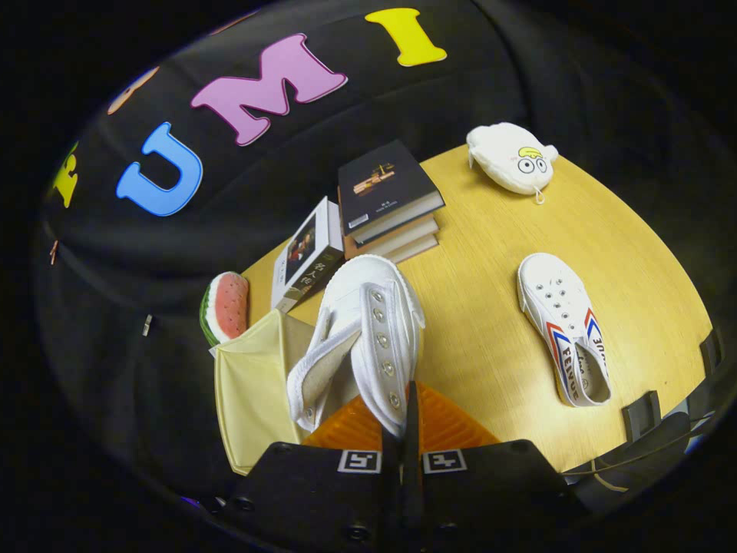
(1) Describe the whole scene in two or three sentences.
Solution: A wide-angle view looks over a gripper holding a white shoe above a light wooden table. On and around the table are a second white shoe, thick books, a white item with a cartoon face, a watermelon-slice item and a pale yellow open container. Behind it hangs dark fabric decorated with large colourful letters.
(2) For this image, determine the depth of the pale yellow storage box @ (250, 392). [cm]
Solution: 37.0 cm.
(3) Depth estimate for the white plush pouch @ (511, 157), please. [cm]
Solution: 34.8 cm.
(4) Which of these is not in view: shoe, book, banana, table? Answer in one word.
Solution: Banana
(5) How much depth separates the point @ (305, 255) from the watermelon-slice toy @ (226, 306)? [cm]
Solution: 13.1 cm.
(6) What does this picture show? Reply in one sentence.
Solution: A gripper holds a white shoe above a wooden table that has another shoe, some books and a few soft-looking items on it.
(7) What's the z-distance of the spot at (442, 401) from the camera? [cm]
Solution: 10.7 cm.
